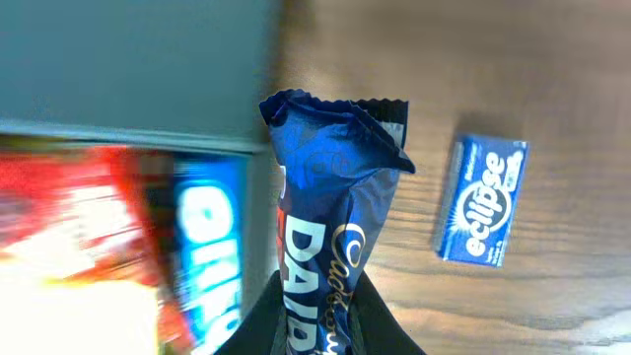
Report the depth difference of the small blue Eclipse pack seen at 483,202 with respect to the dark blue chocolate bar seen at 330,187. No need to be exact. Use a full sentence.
The extra depth of the small blue Eclipse pack seen at 483,202 over the dark blue chocolate bar seen at 330,187 is 12 cm.
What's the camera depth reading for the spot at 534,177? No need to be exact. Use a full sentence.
The spot at 534,177 lies at roughly 21 cm from the camera.
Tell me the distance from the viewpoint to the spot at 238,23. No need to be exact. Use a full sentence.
From the lens, the spot at 238,23 is about 14 cm away.
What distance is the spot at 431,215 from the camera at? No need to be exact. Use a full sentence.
The distance from the camera to the spot at 431,215 is 21 cm.
